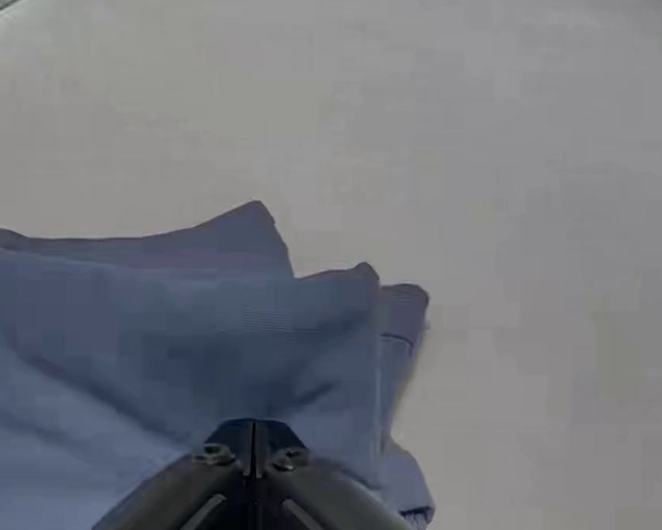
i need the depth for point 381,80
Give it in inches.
11.3 in
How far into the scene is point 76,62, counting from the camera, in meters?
0.363 m
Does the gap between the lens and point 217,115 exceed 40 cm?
no
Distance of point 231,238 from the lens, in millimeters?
188 mm
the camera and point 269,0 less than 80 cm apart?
yes
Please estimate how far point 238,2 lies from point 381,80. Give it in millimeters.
269 mm
